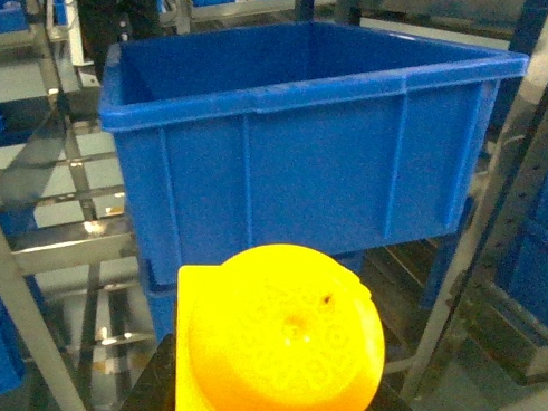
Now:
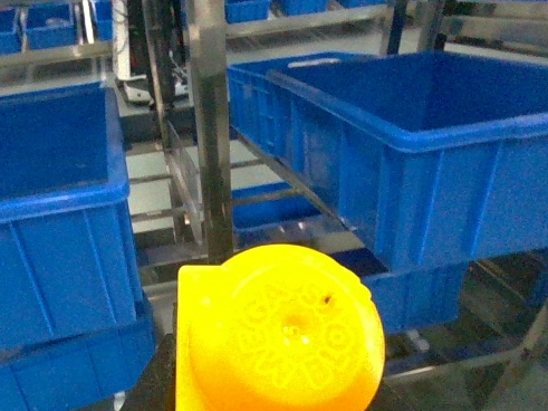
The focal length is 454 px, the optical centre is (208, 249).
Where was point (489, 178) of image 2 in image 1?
[242, 164]
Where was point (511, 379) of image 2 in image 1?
[420, 386]
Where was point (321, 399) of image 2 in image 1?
on the gripper
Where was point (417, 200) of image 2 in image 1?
[155, 193]
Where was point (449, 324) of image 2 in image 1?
hidden
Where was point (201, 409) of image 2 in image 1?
moved
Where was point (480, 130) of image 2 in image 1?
[200, 102]
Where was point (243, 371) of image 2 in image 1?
moved
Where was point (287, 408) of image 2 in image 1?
on the gripper
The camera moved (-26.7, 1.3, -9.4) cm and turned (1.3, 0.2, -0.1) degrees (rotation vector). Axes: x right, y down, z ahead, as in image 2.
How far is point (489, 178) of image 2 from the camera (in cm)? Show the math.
Match in image 1: (242, 164)
Lens distortion: small
Without the rotation = (242, 164) rotated by (-1.3, -0.2, 0.1) degrees = (240, 175)
Shift in x = 240 - 489 = -249 px
Pixels from centre = 240 - 208 = 32 px
Depth = (focal length * move right - pixels from centre * move ahead) / shift = (454 * (-26.7) - 32 * (-9.4)) / (-249) = (-12121.8 - (-300.8)) / (-249) = -11821 / (-249) = 47.5 cm
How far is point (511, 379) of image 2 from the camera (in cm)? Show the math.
Match in image 1: (420, 386)
Lens distortion: small
Without the rotation = (420, 386) rotated by (-1.3, -0.2, 0.1) degrees = (419, 397)
Shift in x = 419 - 511 = -92 px
Pixels from centre = 419 - 208 = 211 px
Depth = (focal length * move right - pixels from centre * move ahead) / shift = (454 * (-26.7) - 211 * (-9.4)) / (-92) = (-12121.8 - (-1983.4)) / (-92) = -10138.4 / (-92) = 110.2 cm
